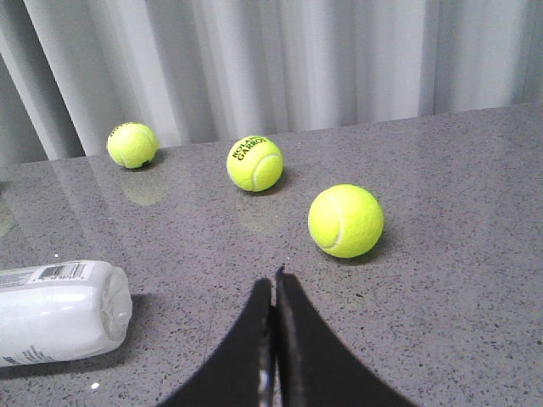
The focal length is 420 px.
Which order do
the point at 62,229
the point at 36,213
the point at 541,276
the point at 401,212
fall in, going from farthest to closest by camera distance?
the point at 36,213 > the point at 62,229 > the point at 401,212 > the point at 541,276

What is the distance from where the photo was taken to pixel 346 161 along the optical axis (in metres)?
0.55

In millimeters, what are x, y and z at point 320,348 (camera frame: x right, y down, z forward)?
(10, 29, 78)

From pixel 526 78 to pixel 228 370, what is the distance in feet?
2.41

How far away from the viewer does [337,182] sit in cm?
51.0

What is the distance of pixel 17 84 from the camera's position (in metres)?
0.65

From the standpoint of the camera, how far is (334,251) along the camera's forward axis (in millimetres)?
368

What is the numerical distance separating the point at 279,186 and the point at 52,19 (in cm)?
40.4

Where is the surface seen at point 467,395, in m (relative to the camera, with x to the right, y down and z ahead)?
(0.126, 0.128, 0.267)

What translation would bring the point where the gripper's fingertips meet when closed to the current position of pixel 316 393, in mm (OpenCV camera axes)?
(4, -2, -53)

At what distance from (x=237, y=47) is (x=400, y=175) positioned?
0.983ft

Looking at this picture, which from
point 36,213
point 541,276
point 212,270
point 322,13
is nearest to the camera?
point 541,276

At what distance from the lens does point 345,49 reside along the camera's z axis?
622 mm

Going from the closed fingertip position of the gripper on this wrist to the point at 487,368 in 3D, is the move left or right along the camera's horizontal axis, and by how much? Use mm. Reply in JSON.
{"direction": "right", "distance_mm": 143}

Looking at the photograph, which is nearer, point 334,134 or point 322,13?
point 322,13

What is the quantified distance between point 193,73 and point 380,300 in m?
0.47

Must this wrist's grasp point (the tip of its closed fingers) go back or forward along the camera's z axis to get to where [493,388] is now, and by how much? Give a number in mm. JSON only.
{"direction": "forward", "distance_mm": 152}

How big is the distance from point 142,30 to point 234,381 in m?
0.62

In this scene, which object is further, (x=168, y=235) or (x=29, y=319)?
(x=168, y=235)

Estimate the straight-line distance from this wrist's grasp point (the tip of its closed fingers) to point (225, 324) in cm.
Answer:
24.2

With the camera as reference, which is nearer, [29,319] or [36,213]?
[29,319]

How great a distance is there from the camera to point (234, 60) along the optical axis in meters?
0.62

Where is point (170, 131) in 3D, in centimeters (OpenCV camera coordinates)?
(-15.9, -10.2, 68.0)

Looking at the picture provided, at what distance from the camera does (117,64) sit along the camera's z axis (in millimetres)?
645

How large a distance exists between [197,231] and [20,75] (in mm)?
407

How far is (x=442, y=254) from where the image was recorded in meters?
0.38

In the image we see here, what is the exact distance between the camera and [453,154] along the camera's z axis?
53.1cm
